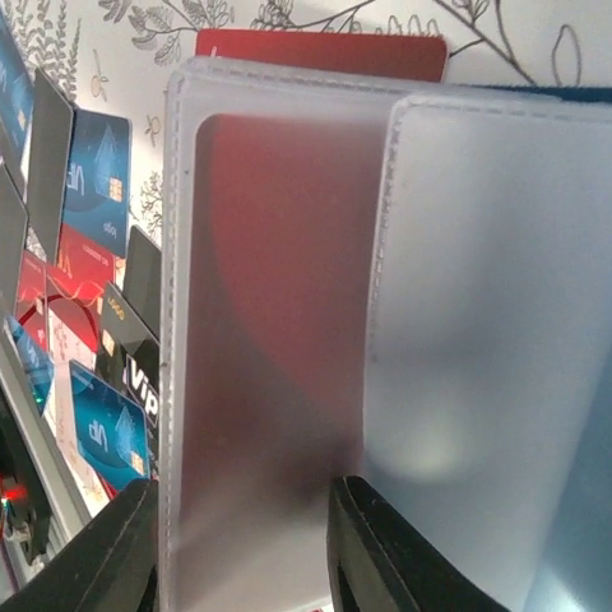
At a constant speed, which of the red card at (358, 54) or the black VIP card at (51, 120) would the camera reach sooner if heading straight for it?
Answer: The red card.
With x counting up from the image's left edge, would assigning the red card at (358, 54)'s x to the black VIP card at (51, 120) by mistake give an x that is too large or too small?
Answer: Too large.
If I tell someone to run a cable straight from the camera to one object, which needs less cable, the black VIP card at (51, 120) or the red card at (358, 54)?
Answer: The red card.
Which of the two gets the larger horizontal pixel coordinate, the black VIP card at (51, 120) or the red card at (358, 54)?
Answer: The red card.
